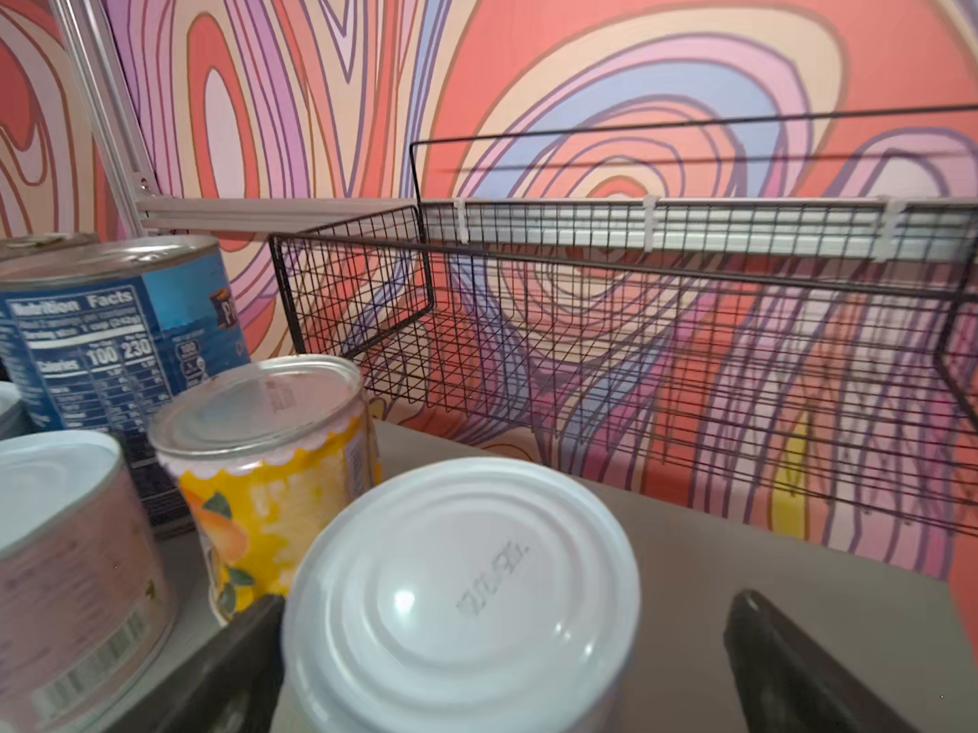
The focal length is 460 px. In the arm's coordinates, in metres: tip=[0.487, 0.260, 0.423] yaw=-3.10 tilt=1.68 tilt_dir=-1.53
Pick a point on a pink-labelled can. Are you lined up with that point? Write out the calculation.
Pink-labelled can: pixel (28, 609)
Spot straight below the gripper: (501, 615)
Gap right in the picture ≈ -0.128 m
Gap up in the picture ≈ 0.022 m
Picture right, in the arm's axes = (cos(yaw), sin(yaw)) = (cos(-3.10), sin(-3.10)) = (-0.999, -0.042)
Picture up, in the arm's axes = (-sin(yaw), cos(yaw)) = (0.042, -0.999)
Move = gap right · picture right + gap up · picture up = -0.128 · (-0.999, -0.042) + 0.022 · (0.042, -0.999) = (0.129, -0.017) m
Target = tip + move = (0.487, 0.260) + (0.129, -0.017) = (0.616, 0.243) m
Length of the move = √(0.129² + (-0.017)²) = 0.130 m
Lined up (within 0.02 m)? 0.130 ≥ 0.02, so no
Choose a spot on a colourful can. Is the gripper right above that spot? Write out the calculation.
Colourful can: pixel (264, 442)
Spot straight below the gripper: (501, 615)
Gap right in the picture ≈ -0.065 m
Gap up in the picture ≈ 0.041 m
Picture right, in the arm's axes = (cos(yaw), sin(yaw)) = (cos(-3.10), sin(-3.10)) = (-0.999, -0.042)
Picture up, in the arm's axes = (-sin(yaw), cos(yaw)) = (0.042, -0.999)
Move = gap right · picture right + gap up · picture up = -0.065 · (-0.999, -0.042) + 0.041 · (0.042, -0.999) = (0.067, -0.038) m
Target = tip + move = (0.487, 0.260) + (0.067, -0.038) = (0.554, 0.222) m
Length of the move = √(0.067² + (-0.038)²) = 0.077 m
Lined up (within 0.02 m)? 0.077 ≥ 0.02, so no
